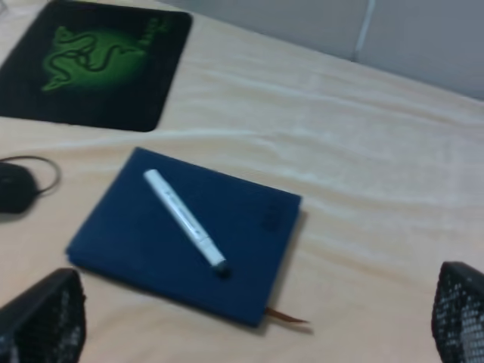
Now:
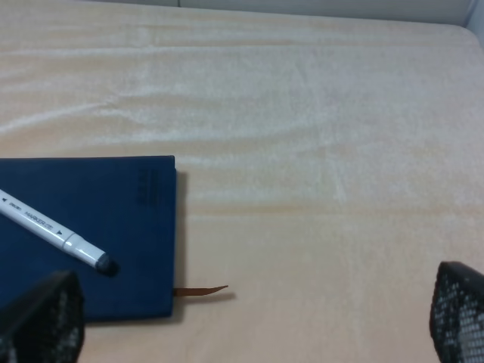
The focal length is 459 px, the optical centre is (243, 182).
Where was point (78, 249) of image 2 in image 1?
[206, 250]
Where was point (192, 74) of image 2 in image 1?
[342, 127]
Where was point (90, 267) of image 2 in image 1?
[210, 267]
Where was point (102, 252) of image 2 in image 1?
[221, 259]
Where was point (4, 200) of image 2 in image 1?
[168, 193]
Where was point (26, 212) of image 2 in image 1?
[179, 208]
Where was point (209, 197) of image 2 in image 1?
[320, 241]
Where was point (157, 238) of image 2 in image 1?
[266, 261]
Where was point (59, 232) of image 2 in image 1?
[198, 232]
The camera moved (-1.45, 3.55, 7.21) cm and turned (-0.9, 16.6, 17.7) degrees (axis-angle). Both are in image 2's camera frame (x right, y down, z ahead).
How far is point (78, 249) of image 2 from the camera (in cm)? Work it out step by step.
Match in image 1: (206, 250)
Lens distortion: small
With the camera's turn undone = (206, 250) rotated by (0.9, -16.6, -17.7) degrees = (91, 276)
Shift in y = 276 - 249 = 27 px
Pixels from centre = 276 - 182 = 94 px
Depth = (focal length · move down - pixels from centre · move ahead) / shift = (459 · 3.55 - 94 · 7.21) / 27 = (1629.45 - 677.74) / 27 = 951.71 / 27 = 35.2 cm
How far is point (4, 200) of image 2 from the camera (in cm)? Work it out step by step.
Match in image 1: (168, 193)
Lens distortion: small
With the camera's turn undone = (168, 193) rotated by (0.9, -16.6, -17.7) degrees = (29, 233)
Shift in y = 233 - 200 = 33 px
Pixels from centre = 233 - 182 = 51 px
Depth = (focal length · move down - pixels from centre · move ahead) / shift = (459 · 3.55 - 51 · 7.21) / 33 = (1629.45 - 367.71) / 33 = 1261.74 / 33 = 38.2 cm
